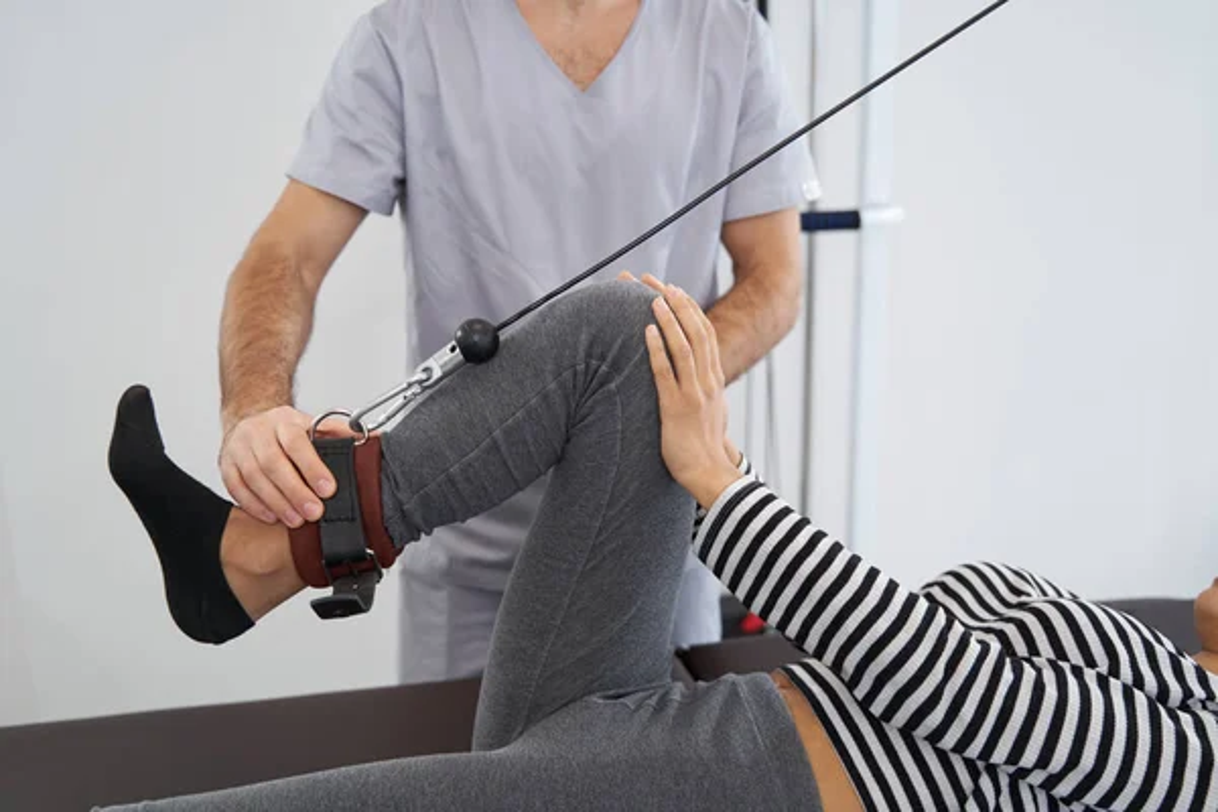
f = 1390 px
distance from camera to point (344, 494): 114.5 centimetres
the black sock at (175, 524) distance from the padded ankle cuff at (370, 524): 17.6 centimetres
the padded ankle cuff at (370, 524) z distance from camera: 115.7 centimetres
viewer distance to the black sock at (175, 524): 119.0 centimetres
point (409, 400) depth estimate: 118.8 centimetres
point (417, 482) z-depth: 117.4 centimetres
d(point (344, 494), point (409, 400)): 10.0 centimetres
point (660, 455) range from camera: 122.1 centimetres
